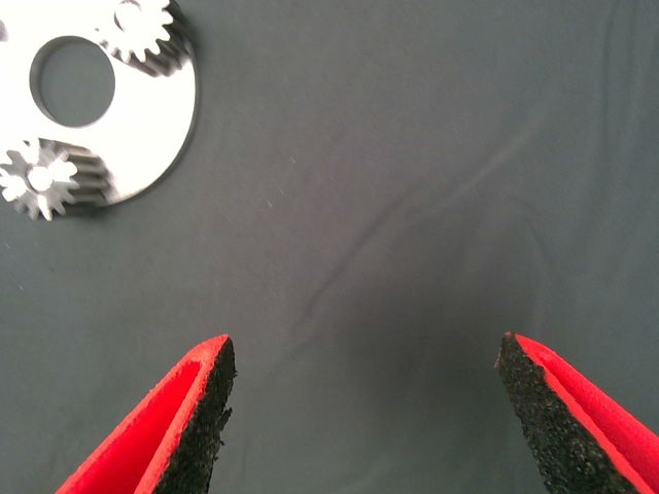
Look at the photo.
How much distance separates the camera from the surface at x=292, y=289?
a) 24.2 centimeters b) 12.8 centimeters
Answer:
a
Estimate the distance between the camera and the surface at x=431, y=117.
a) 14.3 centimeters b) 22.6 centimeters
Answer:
b
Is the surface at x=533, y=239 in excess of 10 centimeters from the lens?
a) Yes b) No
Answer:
a
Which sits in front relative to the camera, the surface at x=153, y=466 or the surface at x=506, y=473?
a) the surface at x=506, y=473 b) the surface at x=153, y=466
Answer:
b
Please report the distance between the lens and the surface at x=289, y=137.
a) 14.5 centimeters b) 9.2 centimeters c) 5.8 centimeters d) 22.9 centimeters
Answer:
d
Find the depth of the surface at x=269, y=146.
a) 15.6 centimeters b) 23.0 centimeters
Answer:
b
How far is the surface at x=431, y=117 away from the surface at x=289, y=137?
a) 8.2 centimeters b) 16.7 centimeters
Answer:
a
